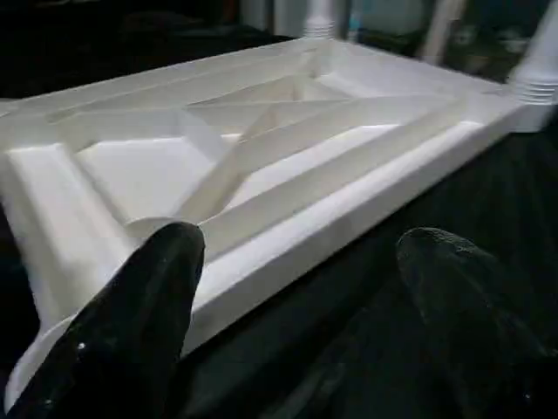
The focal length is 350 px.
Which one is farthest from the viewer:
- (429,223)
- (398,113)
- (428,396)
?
(398,113)

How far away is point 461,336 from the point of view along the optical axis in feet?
0.238

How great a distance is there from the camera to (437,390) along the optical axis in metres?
0.181

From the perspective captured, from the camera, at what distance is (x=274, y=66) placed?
0.475 meters

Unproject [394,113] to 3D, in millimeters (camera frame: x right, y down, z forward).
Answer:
(136, -116, 396)

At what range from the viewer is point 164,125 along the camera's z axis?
1.238 feet

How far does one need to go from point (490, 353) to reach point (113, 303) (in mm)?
71

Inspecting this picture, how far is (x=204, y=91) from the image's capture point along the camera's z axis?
0.433m

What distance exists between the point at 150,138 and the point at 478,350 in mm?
377

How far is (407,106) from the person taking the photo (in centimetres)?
39.3

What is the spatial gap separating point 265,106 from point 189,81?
0.116 meters

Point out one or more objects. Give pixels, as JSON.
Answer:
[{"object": "ribbed X-braced underside", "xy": [261, 147]}]

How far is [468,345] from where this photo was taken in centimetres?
7.0

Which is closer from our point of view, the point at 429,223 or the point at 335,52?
the point at 429,223

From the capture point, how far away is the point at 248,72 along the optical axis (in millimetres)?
458

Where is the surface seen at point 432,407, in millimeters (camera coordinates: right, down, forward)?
(80, 100, 174)

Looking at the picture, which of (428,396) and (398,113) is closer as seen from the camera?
(428,396)
